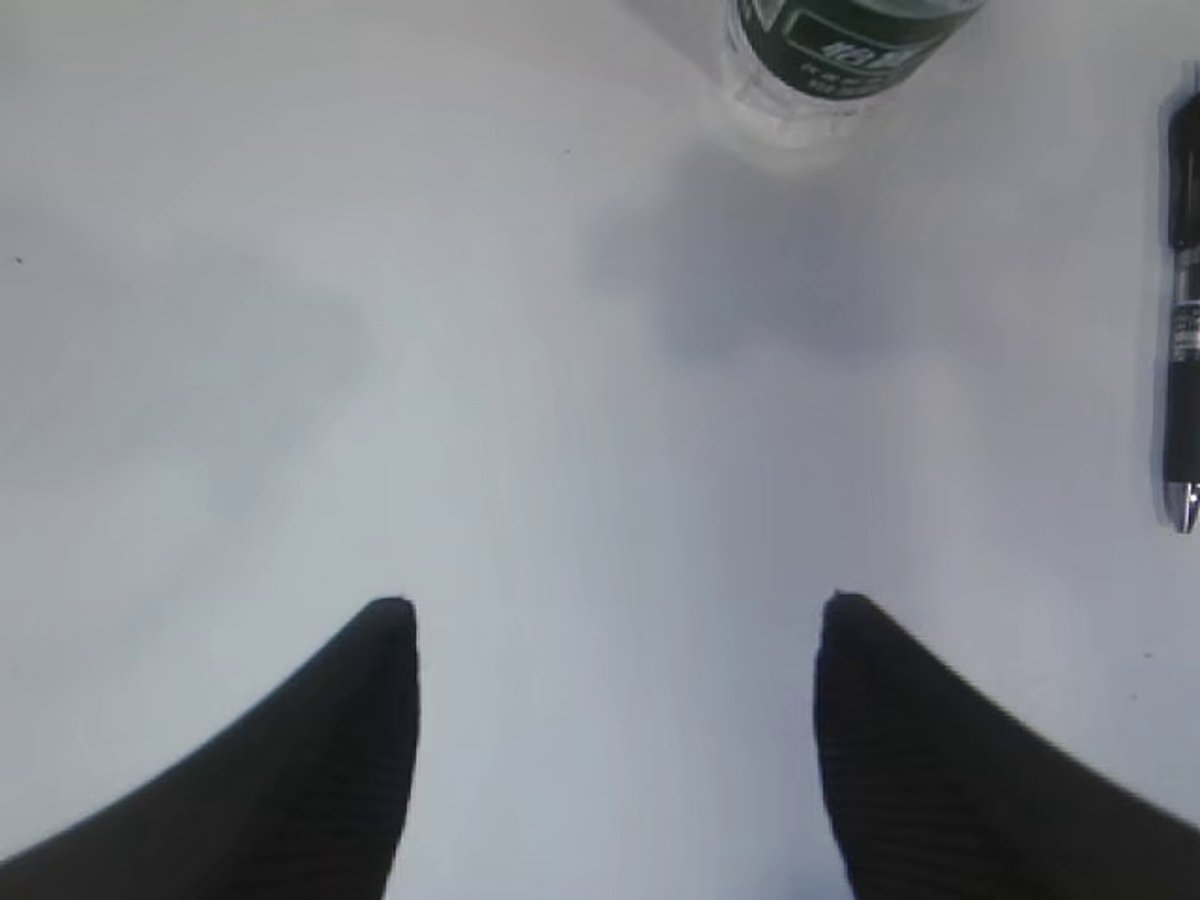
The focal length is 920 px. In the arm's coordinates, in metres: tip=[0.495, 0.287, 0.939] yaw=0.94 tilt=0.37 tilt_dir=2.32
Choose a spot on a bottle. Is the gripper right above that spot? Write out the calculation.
Bottle: pixel (825, 57)
Going straight down, the gripper lands at: (571, 525)
Offset right in the image ≈ 0.059 m
Offset up in the image ≈ 0.120 m
Image right, in the arm's axes = (cos(yaw), sin(yaw)) = (cos(0.94), sin(0.94)) = (0.590, 0.808)
Image up, in the arm's axes = (-sin(yaw), cos(yaw)) = (-0.808, 0.590)
Move = offset right × image right + offset up × image up = 0.059 × (0.590, 0.808) + 0.120 × (-0.808, 0.590) = (-0.062, 0.118) m
Target = tip + move = (0.495, 0.287) + (-0.062, 0.118) = (0.433, 0.405) m
Distance to move = √((-0.062)² + 0.118²) = 0.133 m
Lined up (within 0.02 m)? 0.133 ≥ 0.02, so no
